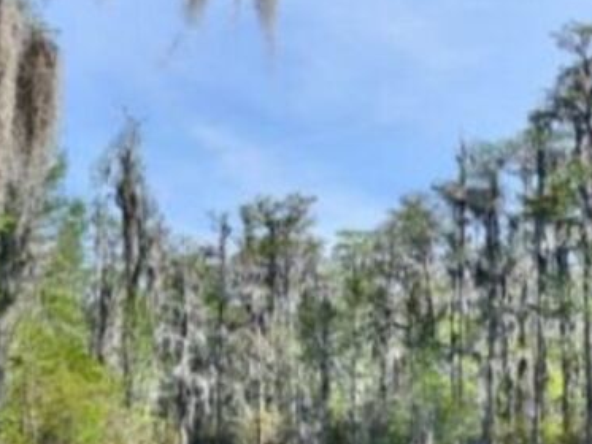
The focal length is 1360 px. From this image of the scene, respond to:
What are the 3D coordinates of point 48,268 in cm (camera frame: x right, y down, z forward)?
(-562, 106, 3086)

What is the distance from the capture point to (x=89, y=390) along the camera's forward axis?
28.7 m

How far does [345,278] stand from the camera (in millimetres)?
64712

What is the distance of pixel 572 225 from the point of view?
1870 inches

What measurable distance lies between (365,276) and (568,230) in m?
16.6

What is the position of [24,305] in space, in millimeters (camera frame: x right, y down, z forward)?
(-4985, 1528, 24979)

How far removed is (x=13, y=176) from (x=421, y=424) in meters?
49.3

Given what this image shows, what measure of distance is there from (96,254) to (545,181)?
52.0 ft

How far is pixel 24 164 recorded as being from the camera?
9129 millimetres

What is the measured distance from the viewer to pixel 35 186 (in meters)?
9.52

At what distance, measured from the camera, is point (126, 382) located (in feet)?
124

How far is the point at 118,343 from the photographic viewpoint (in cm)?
4256

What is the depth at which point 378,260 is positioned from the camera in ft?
205

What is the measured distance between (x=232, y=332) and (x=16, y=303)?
43039 millimetres

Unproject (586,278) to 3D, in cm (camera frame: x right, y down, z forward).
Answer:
(943, 182, 4408)

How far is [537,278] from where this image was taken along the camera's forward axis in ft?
161

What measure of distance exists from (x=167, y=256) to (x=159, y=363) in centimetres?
465
